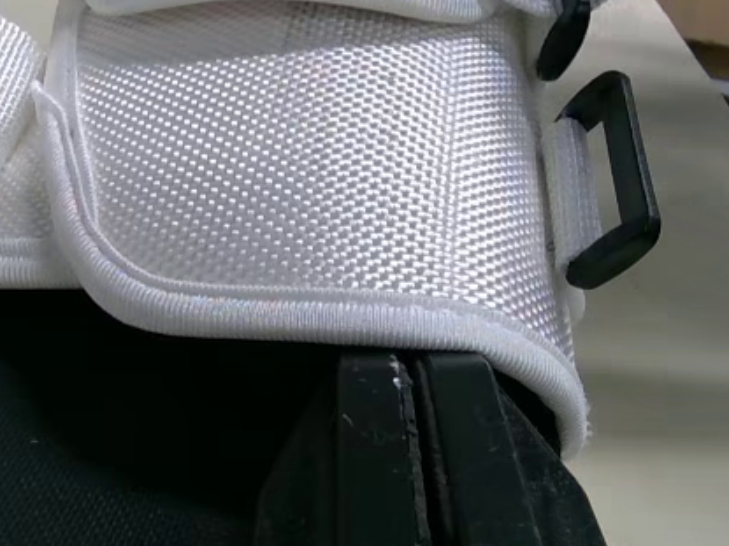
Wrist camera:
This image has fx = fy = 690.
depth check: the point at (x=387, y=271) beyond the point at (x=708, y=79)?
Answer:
no
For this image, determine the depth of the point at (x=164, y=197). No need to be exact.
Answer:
0.09 meters
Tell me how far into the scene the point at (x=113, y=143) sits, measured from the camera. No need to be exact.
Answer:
0.10 meters
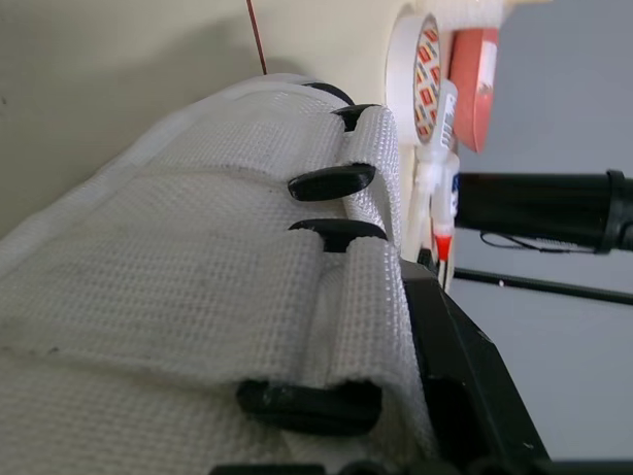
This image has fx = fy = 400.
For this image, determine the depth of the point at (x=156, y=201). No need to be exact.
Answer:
0.08 meters
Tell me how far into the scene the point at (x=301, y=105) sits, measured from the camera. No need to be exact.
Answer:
0.10 meters
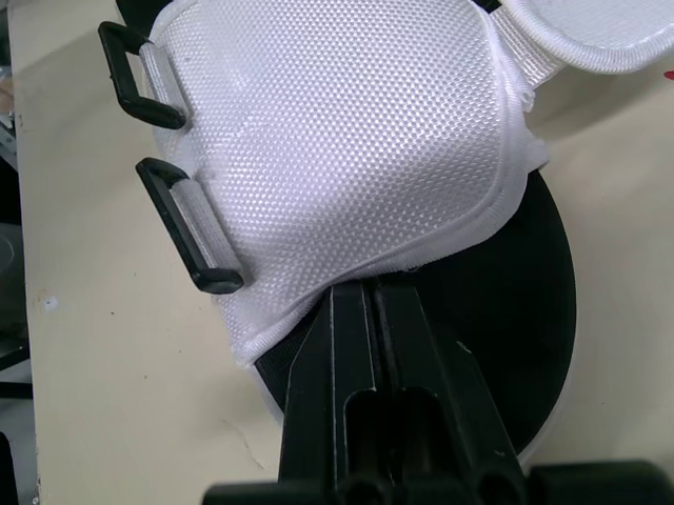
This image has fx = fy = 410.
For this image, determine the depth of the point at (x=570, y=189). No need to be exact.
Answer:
0.14 meters
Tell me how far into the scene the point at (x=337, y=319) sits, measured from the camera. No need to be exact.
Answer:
0.08 meters
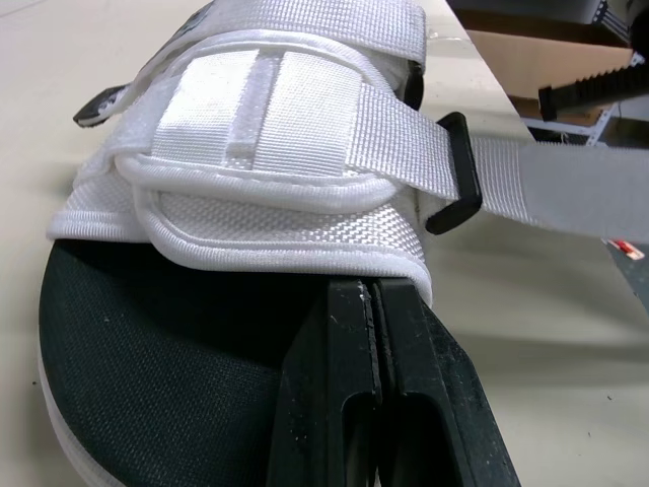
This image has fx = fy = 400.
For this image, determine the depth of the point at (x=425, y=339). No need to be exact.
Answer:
0.06 meters
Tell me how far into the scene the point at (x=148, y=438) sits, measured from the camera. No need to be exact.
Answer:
0.08 meters
